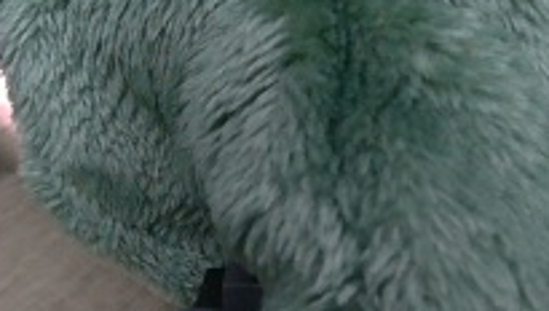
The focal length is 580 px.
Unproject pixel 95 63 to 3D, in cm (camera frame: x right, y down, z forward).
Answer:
(-2.7, -1.4, 9.2)

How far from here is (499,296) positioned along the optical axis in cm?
6.4

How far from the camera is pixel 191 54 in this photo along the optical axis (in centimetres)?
8.4

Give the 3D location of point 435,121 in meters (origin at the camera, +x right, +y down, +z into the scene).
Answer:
(0.020, -0.004, 0.071)

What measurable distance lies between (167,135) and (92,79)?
0.014 meters

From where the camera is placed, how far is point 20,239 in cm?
30.6

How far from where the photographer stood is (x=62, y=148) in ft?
0.314

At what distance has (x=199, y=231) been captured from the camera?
9.5 centimetres

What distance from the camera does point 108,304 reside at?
285 mm

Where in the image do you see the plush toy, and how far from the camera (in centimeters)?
[389,148], 7.1 centimeters

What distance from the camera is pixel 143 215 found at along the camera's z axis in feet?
0.322

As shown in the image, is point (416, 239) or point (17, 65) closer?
point (416, 239)

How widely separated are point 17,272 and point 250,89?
0.262 meters

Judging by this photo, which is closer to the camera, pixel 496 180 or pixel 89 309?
pixel 496 180

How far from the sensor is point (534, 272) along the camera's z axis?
67 millimetres

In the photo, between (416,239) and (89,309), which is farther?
(89,309)

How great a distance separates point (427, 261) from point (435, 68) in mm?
25

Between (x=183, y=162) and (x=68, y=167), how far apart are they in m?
0.021
